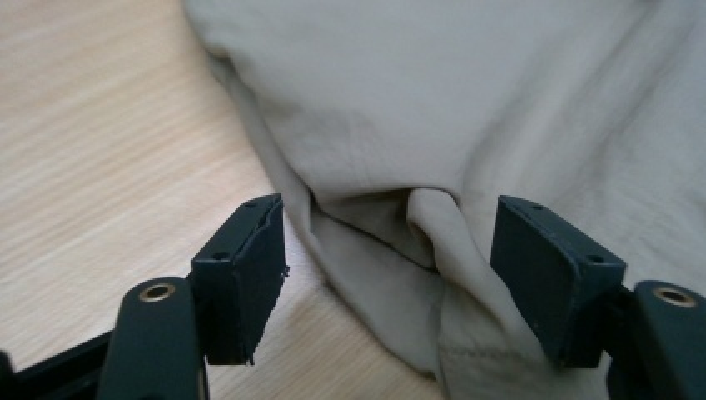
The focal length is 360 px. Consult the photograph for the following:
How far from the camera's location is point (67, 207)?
136 millimetres

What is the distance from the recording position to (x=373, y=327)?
9.4 cm

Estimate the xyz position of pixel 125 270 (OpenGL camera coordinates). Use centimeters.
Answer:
(-7.8, -2.4, -12.3)

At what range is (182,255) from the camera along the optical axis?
0.415 ft

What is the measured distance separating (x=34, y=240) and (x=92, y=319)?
4.1 centimetres

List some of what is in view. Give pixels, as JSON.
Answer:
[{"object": "shorts", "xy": [458, 100]}]

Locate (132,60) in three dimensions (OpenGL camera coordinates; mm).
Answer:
(-110, 70, -179)

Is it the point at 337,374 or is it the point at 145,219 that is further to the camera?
the point at 145,219

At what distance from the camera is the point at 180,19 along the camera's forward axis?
7.77 inches

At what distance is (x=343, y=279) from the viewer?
0.318ft

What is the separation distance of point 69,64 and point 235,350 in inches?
7.33

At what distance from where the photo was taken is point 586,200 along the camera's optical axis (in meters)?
0.10

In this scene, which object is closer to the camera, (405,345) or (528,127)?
(405,345)

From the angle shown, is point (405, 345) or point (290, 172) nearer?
point (405, 345)

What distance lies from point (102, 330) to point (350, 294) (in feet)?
0.27

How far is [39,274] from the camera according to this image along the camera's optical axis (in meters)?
0.12

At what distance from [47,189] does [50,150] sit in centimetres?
2.0

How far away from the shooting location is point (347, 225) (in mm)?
106
